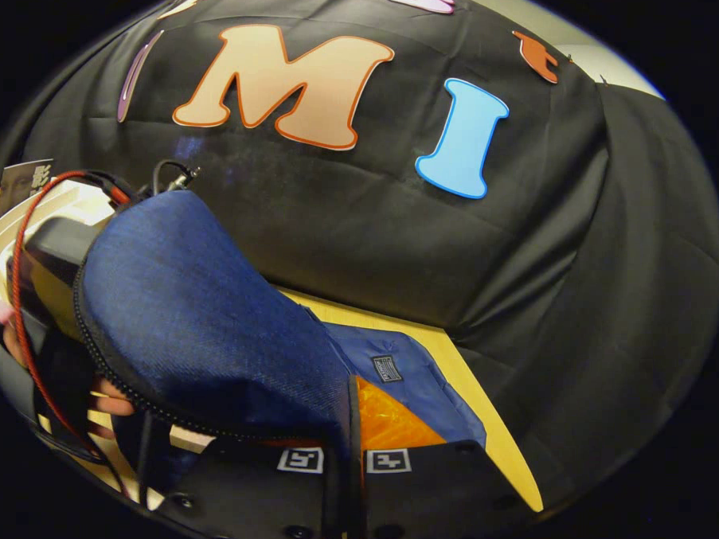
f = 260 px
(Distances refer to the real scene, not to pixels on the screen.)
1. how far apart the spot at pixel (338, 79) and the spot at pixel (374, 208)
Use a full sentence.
The vector from the spot at pixel (338, 79) to the spot at pixel (374, 208) has a length of 30.4 cm.
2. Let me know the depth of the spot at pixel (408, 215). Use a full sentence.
The spot at pixel (408, 215) appears at a camera distance of 48.6 cm.
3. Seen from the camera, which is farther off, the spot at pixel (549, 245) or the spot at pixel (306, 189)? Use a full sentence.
Of the spot at pixel (549, 245) and the spot at pixel (306, 189), the more distant from the viewpoint is the spot at pixel (549, 245).
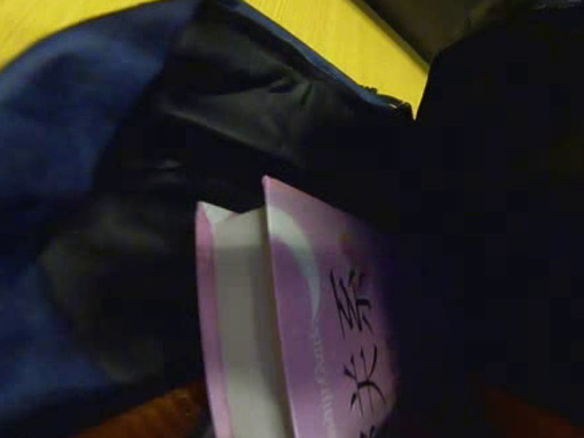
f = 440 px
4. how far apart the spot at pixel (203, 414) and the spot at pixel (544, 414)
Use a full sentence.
The vector from the spot at pixel (203, 414) to the spot at pixel (544, 414) has a length of 9.5 cm.
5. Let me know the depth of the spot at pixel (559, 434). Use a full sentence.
The spot at pixel (559, 434) appears at a camera distance of 8.4 cm.
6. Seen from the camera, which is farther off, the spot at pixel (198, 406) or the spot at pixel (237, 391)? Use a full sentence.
Of the spot at pixel (198, 406) and the spot at pixel (237, 391), the more distant from the viewpoint is the spot at pixel (198, 406).
